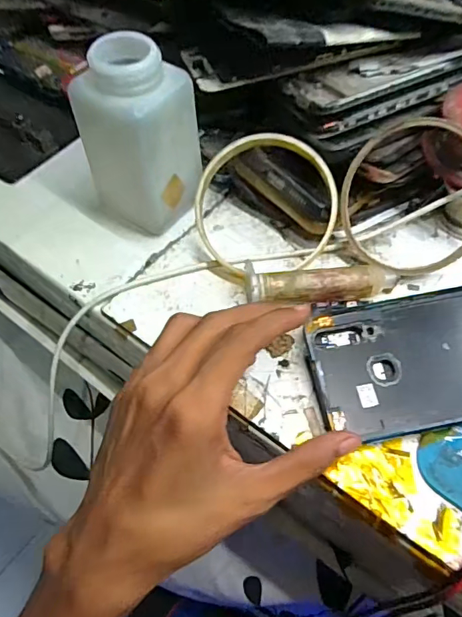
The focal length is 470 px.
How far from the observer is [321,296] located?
26.9 centimetres

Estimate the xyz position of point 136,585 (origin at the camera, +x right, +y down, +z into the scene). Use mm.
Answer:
(-41, 121, 193)

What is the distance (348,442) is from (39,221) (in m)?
0.25

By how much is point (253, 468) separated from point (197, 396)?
4.7cm

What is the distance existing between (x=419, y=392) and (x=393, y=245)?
106 millimetres

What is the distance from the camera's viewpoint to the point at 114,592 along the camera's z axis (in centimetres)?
19.1

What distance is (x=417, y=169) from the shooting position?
0.30 m

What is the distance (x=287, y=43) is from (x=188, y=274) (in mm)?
130

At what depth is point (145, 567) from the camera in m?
0.19

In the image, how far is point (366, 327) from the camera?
26.3cm

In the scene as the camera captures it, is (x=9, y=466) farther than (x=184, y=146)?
Yes

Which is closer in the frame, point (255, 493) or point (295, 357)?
point (255, 493)

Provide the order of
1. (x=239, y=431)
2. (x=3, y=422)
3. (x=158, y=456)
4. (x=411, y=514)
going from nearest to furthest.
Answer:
(x=158, y=456) < (x=411, y=514) < (x=239, y=431) < (x=3, y=422)

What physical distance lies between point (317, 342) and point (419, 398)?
0.06m

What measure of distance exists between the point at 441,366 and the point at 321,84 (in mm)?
180

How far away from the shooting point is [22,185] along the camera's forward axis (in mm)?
351

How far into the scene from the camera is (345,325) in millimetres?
264

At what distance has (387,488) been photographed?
0.717 feet

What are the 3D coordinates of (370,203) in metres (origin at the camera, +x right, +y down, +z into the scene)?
(0.090, -0.064, 0.313)

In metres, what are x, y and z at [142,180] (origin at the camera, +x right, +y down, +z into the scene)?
(-0.050, -0.070, 0.289)

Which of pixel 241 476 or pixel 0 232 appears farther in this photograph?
pixel 0 232

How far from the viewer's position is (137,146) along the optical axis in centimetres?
27.2

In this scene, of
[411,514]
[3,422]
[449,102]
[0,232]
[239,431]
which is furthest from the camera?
[3,422]
